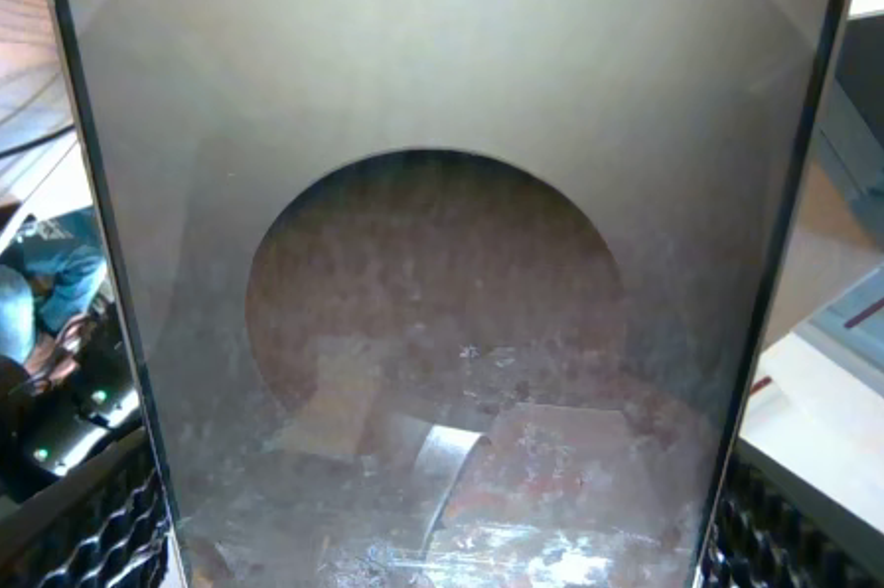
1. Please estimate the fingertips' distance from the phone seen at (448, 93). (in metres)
The phone seen at (448, 93) lies roughly 0.056m from the fingertips.
